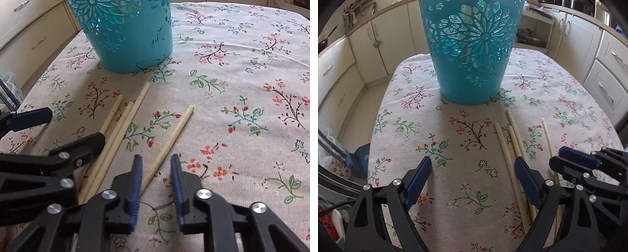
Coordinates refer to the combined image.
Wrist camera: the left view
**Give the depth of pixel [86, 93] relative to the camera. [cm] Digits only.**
19.9

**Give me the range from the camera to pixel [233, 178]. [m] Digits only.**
0.113

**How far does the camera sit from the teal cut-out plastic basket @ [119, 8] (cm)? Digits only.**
13.4

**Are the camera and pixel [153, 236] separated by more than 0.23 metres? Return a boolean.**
False

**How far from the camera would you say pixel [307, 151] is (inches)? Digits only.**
4.1

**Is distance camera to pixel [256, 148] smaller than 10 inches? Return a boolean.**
True

